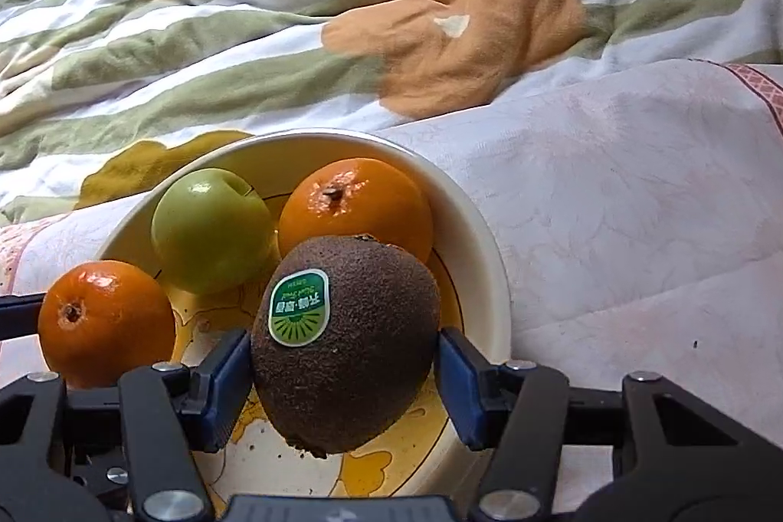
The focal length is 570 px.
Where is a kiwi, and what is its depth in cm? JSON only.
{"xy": [347, 339], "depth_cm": 12.4}
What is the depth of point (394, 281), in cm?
13.3
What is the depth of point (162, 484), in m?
0.062
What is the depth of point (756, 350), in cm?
17.9
